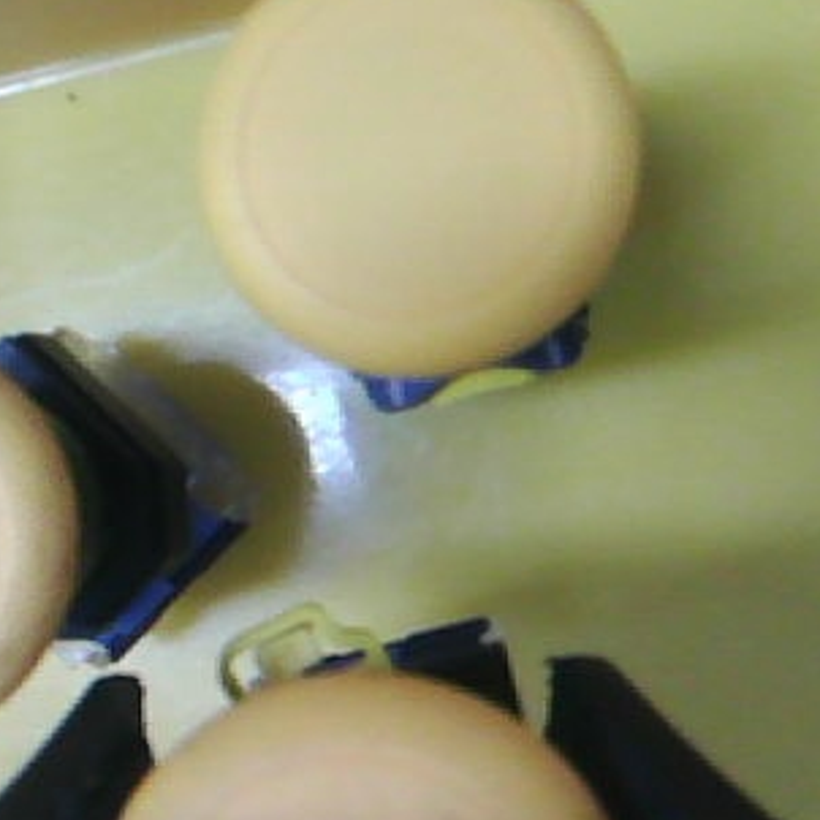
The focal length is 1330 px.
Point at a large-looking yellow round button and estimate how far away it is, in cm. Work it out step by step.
Pixel: (422, 156)
Opposite edges: (227, 60), (611, 251)
Size in pixels = √((611 - 227)² + (251 - 60)²) = 429 px
Actual size ≈ 3.7 cm
Depth = focal length × actual size / size in pixels = 1330 × 3.7 / 429 = 11.5 cm
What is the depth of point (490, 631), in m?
0.161
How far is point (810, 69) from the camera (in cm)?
18.6
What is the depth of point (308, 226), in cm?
11.5
